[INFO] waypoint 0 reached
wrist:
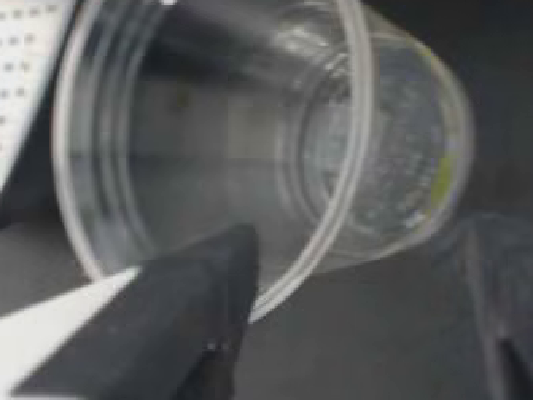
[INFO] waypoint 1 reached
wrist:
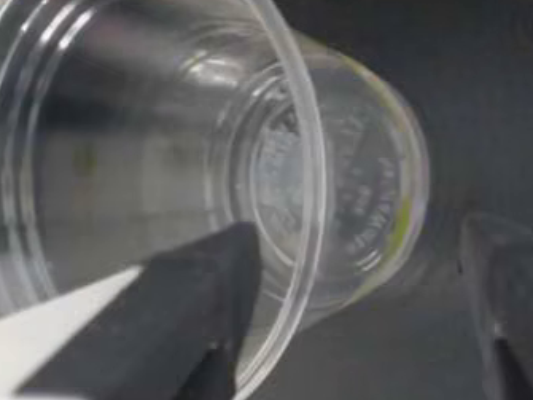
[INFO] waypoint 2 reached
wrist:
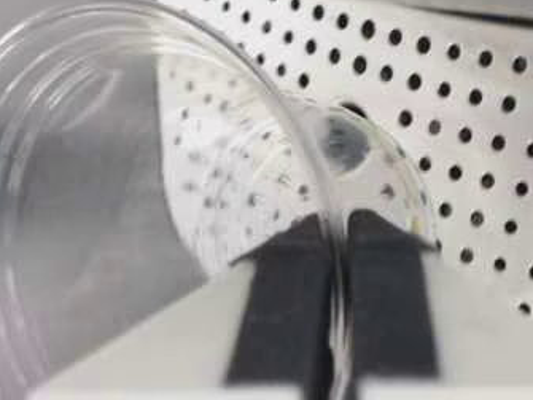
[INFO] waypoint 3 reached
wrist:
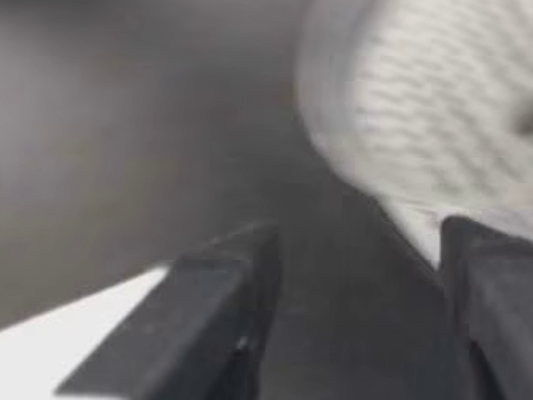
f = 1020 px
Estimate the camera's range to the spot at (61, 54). 20.3 in
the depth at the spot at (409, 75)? 13.9 in
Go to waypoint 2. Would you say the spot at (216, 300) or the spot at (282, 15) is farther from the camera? The spot at (282, 15)
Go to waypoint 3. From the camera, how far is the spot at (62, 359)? 3.0 in
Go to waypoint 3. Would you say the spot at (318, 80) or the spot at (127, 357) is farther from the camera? The spot at (318, 80)
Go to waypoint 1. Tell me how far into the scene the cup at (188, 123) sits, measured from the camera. 9.6 in
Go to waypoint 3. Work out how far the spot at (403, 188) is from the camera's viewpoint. 13.2 in
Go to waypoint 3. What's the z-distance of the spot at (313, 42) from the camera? 17.1 in
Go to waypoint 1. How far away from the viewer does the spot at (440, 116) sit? 8.8 in
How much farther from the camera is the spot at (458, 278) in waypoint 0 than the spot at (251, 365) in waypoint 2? 6.9 in
